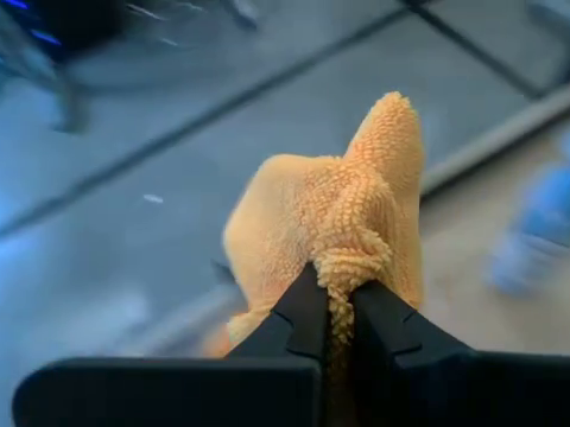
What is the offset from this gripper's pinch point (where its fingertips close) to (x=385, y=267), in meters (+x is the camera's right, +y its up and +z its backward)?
(0.011, 0.007, 0.014)

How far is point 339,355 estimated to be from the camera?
0.270 ft

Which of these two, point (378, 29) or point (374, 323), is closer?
point (374, 323)

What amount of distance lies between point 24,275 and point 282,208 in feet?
6.66

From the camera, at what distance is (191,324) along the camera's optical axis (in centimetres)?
49.9

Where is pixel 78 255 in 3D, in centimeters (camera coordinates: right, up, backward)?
(-91.8, -18.9, -173.9)

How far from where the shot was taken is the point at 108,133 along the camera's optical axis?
2.09 metres

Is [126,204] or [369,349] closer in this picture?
[369,349]

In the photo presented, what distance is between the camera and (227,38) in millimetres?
2276

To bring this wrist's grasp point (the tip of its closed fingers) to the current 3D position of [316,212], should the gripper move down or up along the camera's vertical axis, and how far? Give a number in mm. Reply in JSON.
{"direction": "up", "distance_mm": 20}

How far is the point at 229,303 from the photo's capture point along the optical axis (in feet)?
1.64

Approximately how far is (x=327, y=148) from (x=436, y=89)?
22.86 inches

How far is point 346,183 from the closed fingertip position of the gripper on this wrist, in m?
0.03

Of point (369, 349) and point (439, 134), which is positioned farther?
point (439, 134)

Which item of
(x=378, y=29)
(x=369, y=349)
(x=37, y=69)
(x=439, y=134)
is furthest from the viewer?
(x=37, y=69)

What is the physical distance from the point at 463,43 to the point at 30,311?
2.33m

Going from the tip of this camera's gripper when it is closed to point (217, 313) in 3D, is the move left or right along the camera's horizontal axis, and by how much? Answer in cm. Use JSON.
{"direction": "left", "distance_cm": 10.0}

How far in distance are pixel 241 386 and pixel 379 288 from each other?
0.06 metres

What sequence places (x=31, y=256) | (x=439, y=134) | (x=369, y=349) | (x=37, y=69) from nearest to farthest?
(x=369, y=349) < (x=439, y=134) < (x=31, y=256) < (x=37, y=69)

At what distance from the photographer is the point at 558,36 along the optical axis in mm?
1732

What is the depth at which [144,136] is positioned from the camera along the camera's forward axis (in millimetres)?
2019

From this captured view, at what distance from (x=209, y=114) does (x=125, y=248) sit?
0.79 m

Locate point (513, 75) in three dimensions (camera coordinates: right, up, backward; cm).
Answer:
(102.5, 62.0, -168.0)

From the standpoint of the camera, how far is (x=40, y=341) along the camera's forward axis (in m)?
1.57

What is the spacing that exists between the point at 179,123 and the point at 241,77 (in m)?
0.42

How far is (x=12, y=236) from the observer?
6.195 feet

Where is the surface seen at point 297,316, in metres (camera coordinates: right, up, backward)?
(0.002, -0.019, -0.072)
